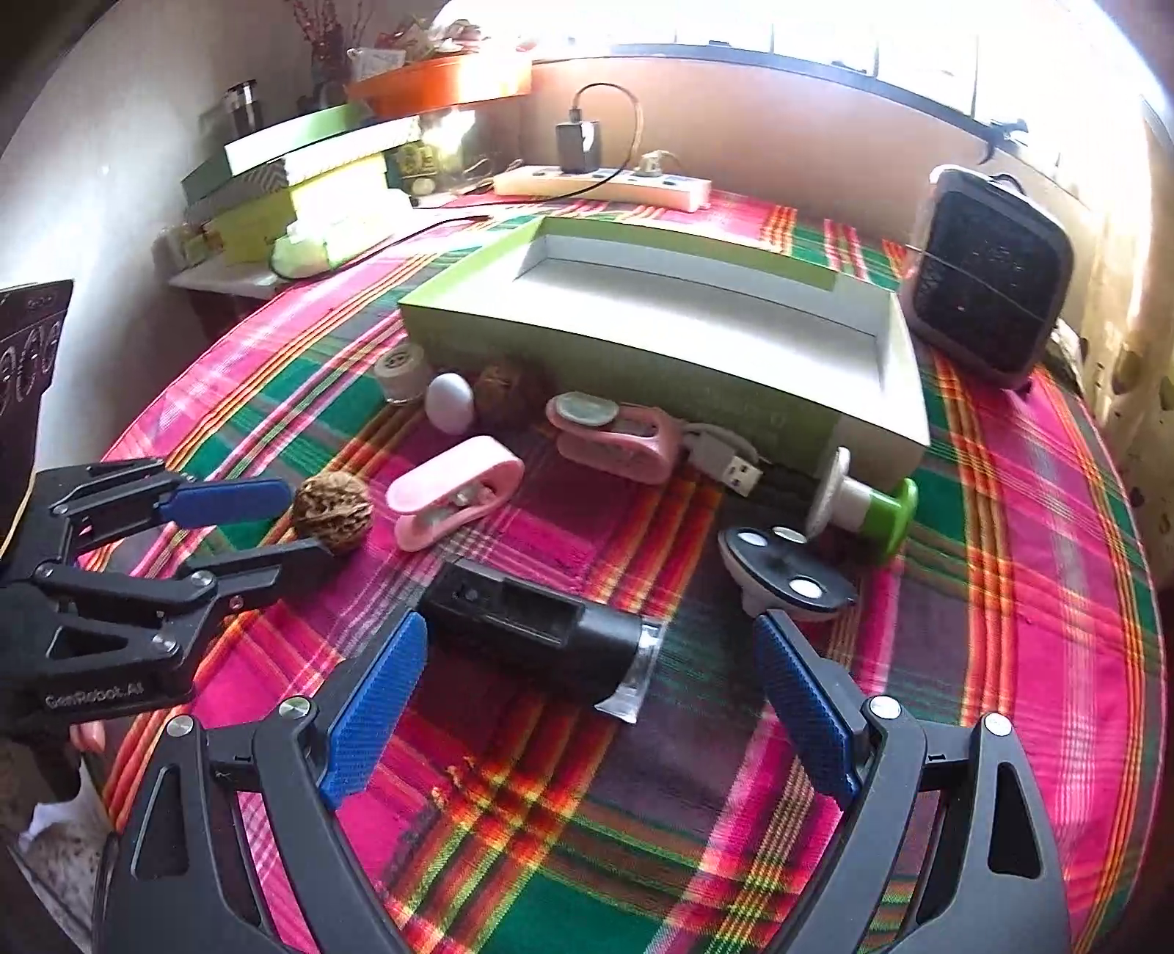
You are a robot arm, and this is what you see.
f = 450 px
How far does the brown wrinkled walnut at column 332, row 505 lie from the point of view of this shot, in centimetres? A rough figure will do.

The photo places the brown wrinkled walnut at column 332, row 505 at a depth of 14 cm.

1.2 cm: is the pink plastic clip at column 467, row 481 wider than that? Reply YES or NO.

YES

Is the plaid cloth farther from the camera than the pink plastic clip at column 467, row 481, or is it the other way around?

Seen from the camera, of the plaid cloth and the pink plastic clip at column 467, row 481 the further one is the pink plastic clip.

